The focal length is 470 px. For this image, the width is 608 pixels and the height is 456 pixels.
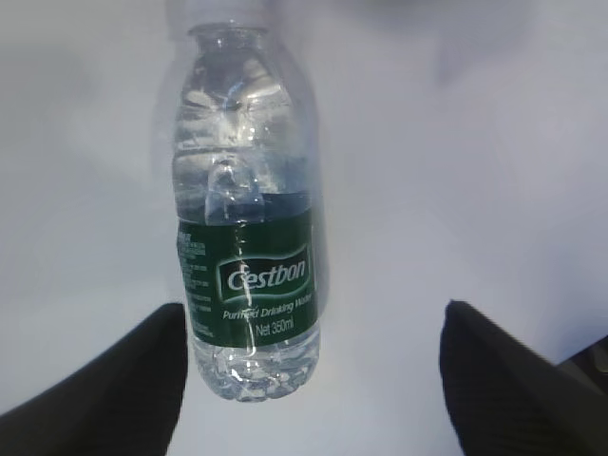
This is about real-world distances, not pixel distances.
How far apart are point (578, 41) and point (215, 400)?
0.26 meters

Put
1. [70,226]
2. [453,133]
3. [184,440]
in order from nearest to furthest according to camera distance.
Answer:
[453,133] < [70,226] < [184,440]

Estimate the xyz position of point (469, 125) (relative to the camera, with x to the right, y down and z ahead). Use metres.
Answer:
(0.079, -0.042, 0.226)

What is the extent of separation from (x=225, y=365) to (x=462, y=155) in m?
0.15

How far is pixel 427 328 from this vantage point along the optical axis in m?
0.25

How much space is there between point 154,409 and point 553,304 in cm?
21.6

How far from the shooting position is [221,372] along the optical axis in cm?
20.5

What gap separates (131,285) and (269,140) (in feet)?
0.41

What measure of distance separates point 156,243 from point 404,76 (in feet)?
0.51

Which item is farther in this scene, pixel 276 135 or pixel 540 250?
pixel 540 250

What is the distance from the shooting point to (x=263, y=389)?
205 mm

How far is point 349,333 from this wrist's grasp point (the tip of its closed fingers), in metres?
0.14

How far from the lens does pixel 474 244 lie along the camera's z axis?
240mm

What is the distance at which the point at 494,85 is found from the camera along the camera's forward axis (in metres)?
0.22

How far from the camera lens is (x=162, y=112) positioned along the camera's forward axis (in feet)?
0.78

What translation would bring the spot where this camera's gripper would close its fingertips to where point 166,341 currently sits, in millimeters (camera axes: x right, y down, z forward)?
(-33, -3, -17)

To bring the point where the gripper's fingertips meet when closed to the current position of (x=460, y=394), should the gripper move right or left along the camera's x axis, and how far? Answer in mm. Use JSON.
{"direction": "right", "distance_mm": 33}

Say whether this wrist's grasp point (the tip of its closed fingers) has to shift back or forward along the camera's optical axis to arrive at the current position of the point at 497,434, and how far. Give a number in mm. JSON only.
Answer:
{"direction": "back", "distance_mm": 32}

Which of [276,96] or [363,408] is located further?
[363,408]

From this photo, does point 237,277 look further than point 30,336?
No

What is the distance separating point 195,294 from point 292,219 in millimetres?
54

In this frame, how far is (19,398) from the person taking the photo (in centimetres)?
28.6

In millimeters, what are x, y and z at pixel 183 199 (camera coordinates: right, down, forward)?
(-51, -5, 196)

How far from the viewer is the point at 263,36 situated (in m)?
0.20

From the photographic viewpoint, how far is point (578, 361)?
25.2 centimetres

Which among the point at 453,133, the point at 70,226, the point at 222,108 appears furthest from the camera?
the point at 70,226

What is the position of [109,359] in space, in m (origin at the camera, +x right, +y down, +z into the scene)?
(-0.037, 0.028, 0.089)
